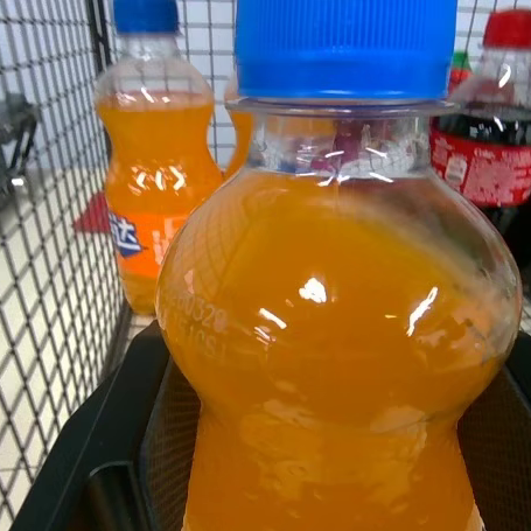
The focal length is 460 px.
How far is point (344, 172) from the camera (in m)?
0.066
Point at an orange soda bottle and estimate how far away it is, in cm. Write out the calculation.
Pixel: (153, 99)
Edges: (111, 159), (207, 149)
Apparent size = √((207 − 111)² + (159 − 149)²) = 97 px
Physical size ≈ 5.0 cm
Distance = focal length × physical size / apparent size = 460 × 5.0 / 97 = 23.7 cm
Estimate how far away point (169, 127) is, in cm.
23.1
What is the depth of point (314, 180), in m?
0.068
